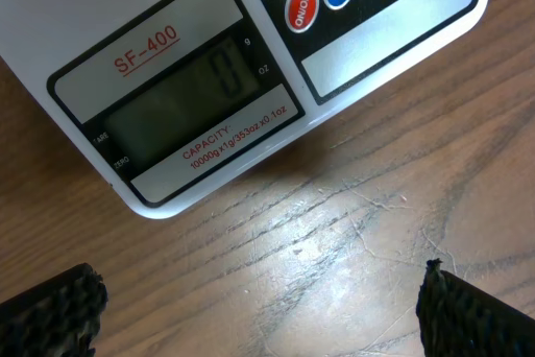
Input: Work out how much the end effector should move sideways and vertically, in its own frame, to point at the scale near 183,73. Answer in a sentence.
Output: The alignment correction needed for the scale near 183,73 in the end effector's frame is 2.6cm to the left and 5.1cm up.
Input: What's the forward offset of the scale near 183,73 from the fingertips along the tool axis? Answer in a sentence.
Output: The along-axis distance from the fingertips to the scale near 183,73 works out to 4.5cm.
